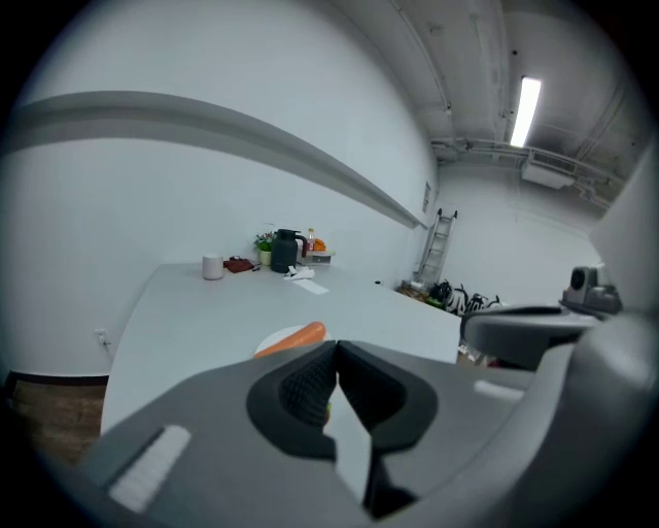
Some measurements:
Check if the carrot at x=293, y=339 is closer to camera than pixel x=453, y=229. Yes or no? yes
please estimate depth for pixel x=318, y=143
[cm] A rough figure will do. 77
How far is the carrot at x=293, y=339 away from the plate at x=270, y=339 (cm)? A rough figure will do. 6
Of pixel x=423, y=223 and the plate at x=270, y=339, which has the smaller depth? plate at x=270, y=339
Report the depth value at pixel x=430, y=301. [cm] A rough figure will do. 246
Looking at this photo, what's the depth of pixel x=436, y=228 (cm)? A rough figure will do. 285
